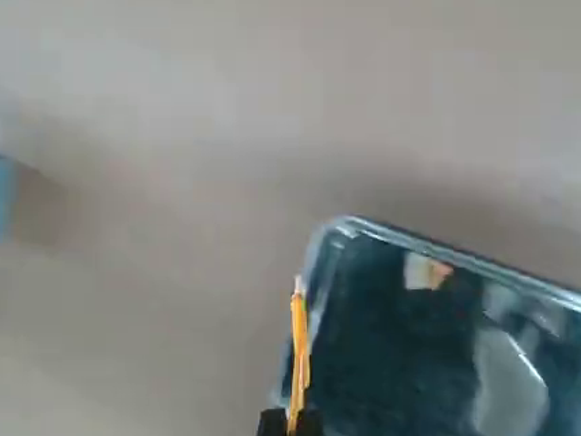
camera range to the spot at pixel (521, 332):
32cm
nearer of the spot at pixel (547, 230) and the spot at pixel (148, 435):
the spot at pixel (547, 230)
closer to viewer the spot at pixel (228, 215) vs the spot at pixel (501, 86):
the spot at pixel (501, 86)
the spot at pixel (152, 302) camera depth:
47cm
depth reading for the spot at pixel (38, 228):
54cm
